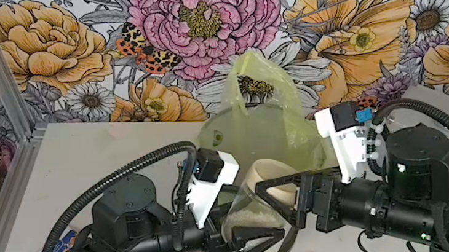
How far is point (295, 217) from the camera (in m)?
0.524
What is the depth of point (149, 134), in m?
1.247
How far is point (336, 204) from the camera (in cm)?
52.8
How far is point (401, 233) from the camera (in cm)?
49.6
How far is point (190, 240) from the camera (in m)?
0.575
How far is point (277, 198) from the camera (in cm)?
56.5
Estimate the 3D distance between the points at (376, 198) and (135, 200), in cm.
26.2
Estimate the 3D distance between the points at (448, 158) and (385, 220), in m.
0.105
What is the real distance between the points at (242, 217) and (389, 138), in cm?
25.5
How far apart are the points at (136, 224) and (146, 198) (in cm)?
3.0
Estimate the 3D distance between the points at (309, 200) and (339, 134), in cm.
8.7
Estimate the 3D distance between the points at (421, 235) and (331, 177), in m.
0.109
